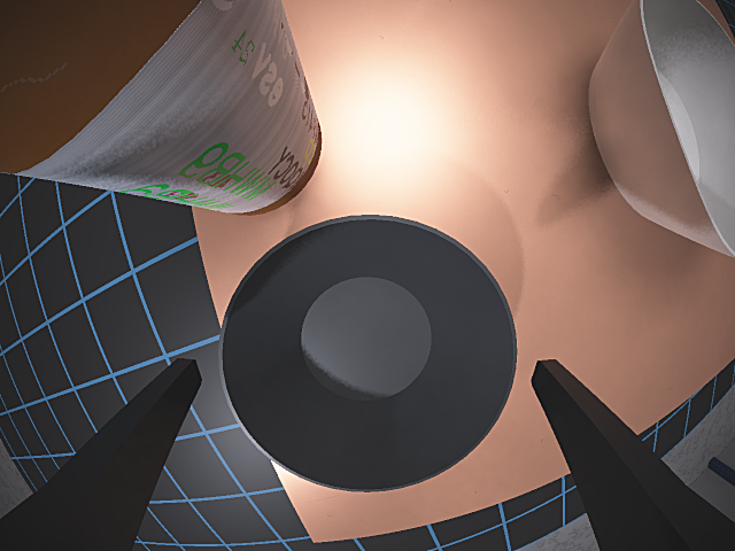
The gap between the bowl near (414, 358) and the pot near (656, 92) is 9.0 centimetres.
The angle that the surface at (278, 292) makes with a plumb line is 30°.
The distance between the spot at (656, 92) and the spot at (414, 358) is 15.4 centimetres.
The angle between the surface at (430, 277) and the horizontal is 59°.
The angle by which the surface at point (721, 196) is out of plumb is 18°.
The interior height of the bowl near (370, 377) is 3.8 centimetres.
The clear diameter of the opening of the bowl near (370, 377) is 10.2 centimetres.
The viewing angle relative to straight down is 6°.
